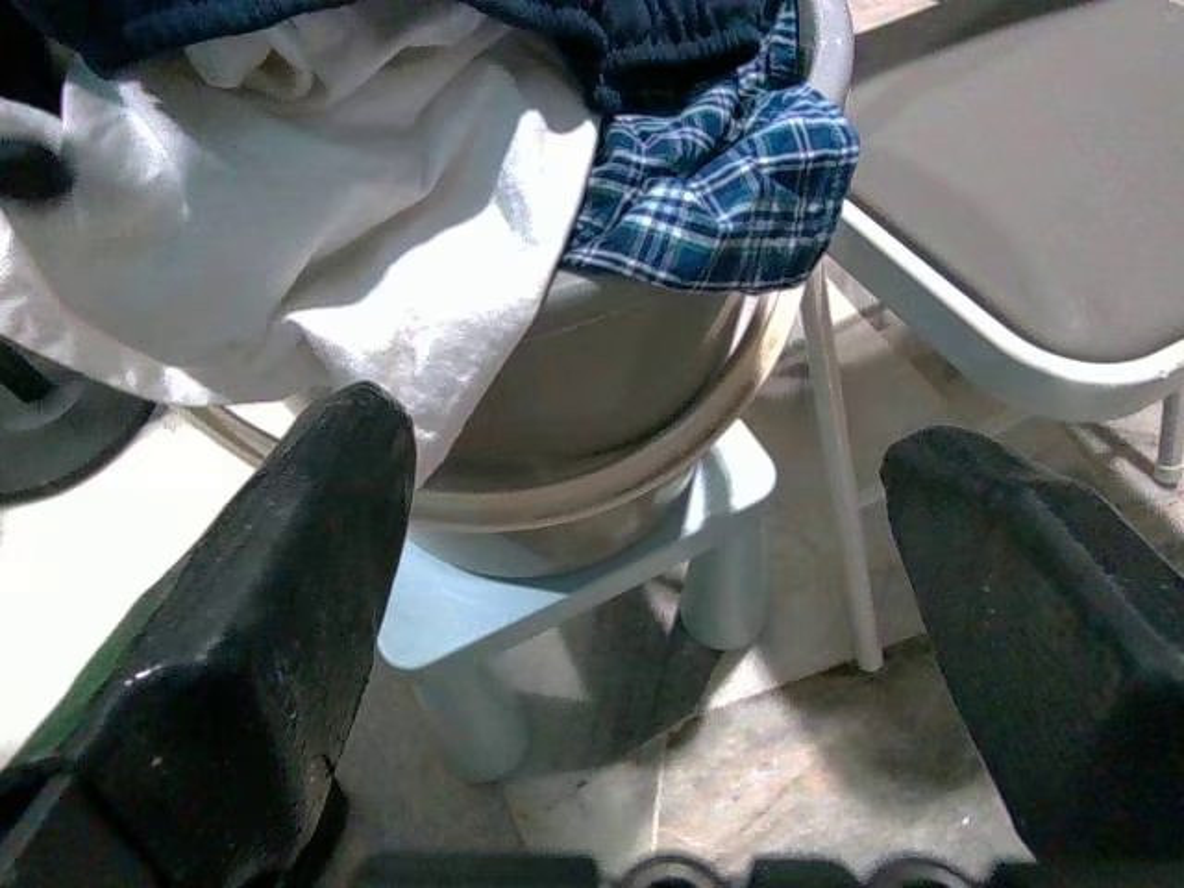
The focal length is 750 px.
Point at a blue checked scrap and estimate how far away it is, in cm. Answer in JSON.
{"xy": [716, 195], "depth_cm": 22.0}
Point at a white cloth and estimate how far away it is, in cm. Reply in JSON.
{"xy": [339, 217], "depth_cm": 19.2}
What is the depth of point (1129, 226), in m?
0.46
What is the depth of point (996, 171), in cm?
49.3
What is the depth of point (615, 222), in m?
0.22
